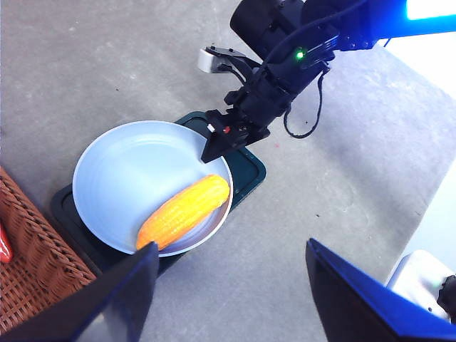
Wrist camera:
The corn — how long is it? Approx. 0.137 m.
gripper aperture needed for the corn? Approx. 0.046 m.
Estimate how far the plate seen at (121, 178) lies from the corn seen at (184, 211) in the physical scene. Approx. 0.113 m.
